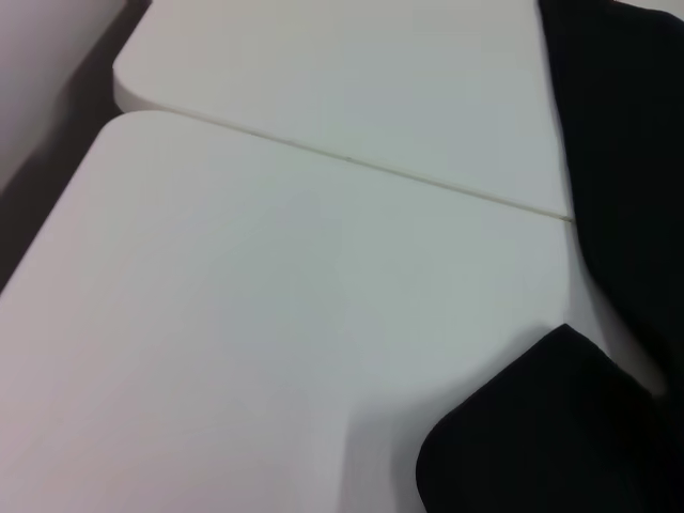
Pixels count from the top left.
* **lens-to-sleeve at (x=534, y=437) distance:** 25.4 cm
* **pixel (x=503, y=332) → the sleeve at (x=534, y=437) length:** 5.4 cm
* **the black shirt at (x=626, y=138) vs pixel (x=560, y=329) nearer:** pixel (x=560, y=329)
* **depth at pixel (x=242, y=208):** 30.4 cm
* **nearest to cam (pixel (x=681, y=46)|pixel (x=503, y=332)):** pixel (x=503, y=332)
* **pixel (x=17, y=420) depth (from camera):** 21.5 cm
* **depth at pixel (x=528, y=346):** 29.1 cm
